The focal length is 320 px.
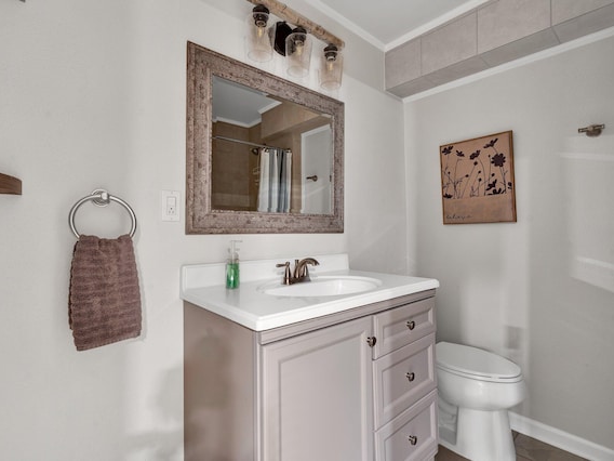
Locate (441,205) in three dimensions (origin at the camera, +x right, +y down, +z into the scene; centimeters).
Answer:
(93, -17, 224)

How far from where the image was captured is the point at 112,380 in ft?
3.69

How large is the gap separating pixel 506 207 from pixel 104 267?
6.73ft

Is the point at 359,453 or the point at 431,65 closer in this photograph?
the point at 359,453

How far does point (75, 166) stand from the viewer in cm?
108

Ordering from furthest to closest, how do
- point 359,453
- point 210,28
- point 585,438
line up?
point 585,438
point 210,28
point 359,453

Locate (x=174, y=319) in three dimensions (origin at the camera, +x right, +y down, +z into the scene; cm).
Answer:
(-52, 35, 127)

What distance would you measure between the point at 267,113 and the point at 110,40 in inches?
26.4

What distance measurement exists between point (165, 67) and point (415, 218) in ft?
6.03

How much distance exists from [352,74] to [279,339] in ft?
5.71

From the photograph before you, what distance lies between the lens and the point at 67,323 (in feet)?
3.46

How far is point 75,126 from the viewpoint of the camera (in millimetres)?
1081

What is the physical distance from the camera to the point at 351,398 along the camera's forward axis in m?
1.13

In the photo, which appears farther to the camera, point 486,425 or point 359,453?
point 486,425

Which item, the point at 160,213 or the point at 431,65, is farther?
the point at 431,65

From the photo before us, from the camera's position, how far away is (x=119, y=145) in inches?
46.1

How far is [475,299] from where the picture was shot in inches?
81.7

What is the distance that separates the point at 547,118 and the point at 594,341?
121cm

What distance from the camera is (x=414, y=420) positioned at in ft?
4.55

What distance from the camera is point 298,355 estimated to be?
3.22ft

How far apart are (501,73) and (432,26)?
0.51 m

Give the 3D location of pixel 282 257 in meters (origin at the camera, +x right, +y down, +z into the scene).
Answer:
(-0.12, 0.13, 1.64)

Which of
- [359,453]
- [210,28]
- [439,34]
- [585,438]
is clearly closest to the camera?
[359,453]
